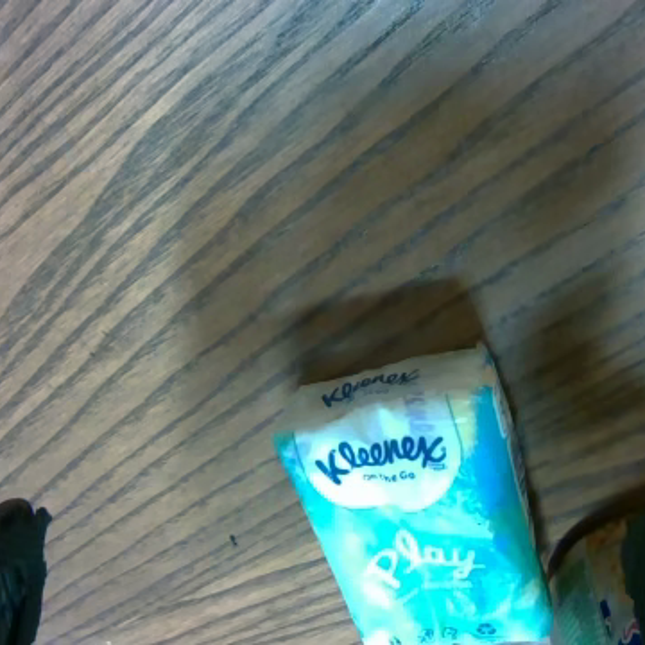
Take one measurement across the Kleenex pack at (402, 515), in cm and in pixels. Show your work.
True size ≈ 4.9 cm
Edges: (317, 536), (521, 488)
Size in pixels = √((521 - 317)² + (536 - 488)²) = 210 px
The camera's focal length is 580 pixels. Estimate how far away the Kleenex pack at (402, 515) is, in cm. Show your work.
Depth = focal length × true size / size in pixels = 580 × 4.9 / 210 = 13.5 cm
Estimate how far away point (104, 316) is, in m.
0.159
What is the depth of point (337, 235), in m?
0.140
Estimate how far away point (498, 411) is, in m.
0.127
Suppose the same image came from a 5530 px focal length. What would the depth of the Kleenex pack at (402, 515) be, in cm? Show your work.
Depth = focal length × true size / size in pixels = 5530 × 4.9 / 210 = 129.0 cm
